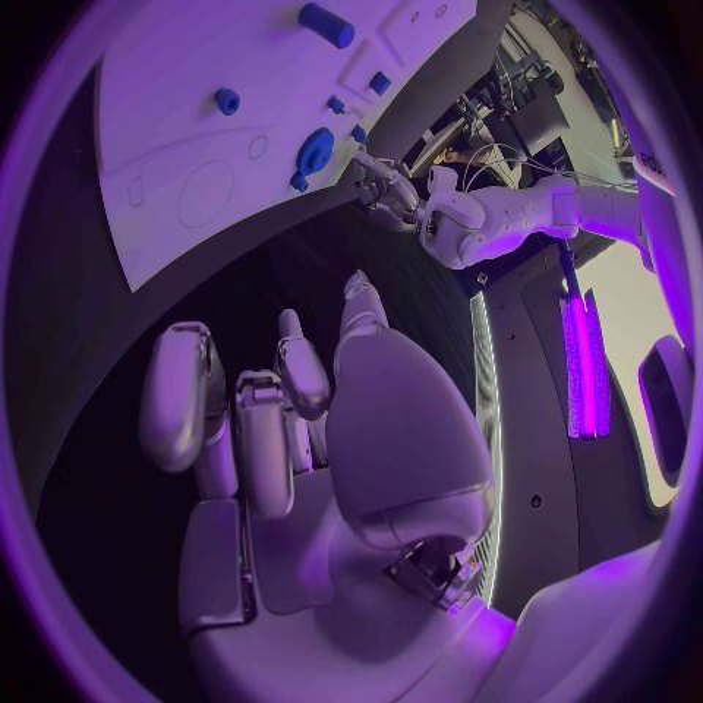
Q: For this image, determine the depth of pixel column 522, row 399. Measure in cm.
A: 118.6 centimetres.
Q: am i right that pixel column 394, row 134 is further from camera than pixel column 331, row 136
A: Yes.
Q: Can you estimate how far the gear @ column 311, row 151 is from pixel column 192, row 236 (cm)?
A: 16.3 centimetres.
